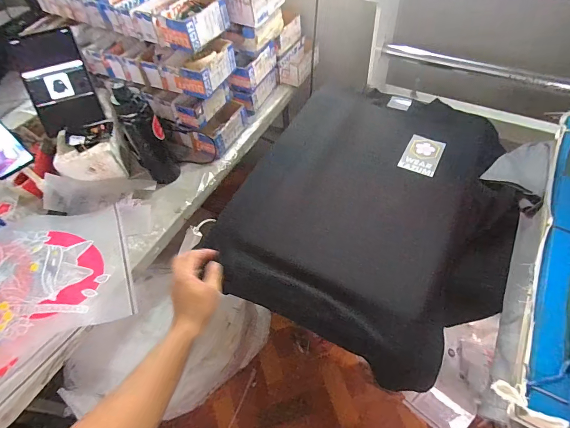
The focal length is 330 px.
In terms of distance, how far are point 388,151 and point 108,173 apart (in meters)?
0.738

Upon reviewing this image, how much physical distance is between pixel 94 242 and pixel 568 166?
1.021 m

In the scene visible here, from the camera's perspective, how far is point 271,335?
142.6 cm

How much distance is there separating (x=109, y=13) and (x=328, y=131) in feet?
2.133

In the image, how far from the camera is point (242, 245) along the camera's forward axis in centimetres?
65.1

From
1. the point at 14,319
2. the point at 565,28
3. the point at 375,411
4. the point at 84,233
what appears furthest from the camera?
the point at 375,411

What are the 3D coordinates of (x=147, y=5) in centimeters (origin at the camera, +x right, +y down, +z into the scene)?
(-36.8, -56.1, 89.3)

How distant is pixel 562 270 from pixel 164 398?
597 millimetres

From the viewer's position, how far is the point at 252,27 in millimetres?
890

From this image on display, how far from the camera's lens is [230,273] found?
62.7cm

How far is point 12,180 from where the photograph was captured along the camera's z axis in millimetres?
977

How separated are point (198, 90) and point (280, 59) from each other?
1.231ft

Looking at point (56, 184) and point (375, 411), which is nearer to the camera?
point (56, 184)

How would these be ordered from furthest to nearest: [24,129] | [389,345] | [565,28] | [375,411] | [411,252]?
[375,411]
[24,129]
[565,28]
[411,252]
[389,345]

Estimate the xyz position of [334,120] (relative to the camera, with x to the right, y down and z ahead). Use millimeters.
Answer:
(123, -233, 826)

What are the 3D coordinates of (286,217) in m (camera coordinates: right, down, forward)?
(0.002, 0.006, 0.686)

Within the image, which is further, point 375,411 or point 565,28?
point 375,411

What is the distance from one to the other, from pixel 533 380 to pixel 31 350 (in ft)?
2.820

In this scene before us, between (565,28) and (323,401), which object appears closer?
(565,28)

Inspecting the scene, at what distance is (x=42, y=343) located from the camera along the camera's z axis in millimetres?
673

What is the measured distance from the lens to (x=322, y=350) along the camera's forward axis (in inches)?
53.54

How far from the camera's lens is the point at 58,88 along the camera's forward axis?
35.78 inches

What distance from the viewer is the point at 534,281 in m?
0.511
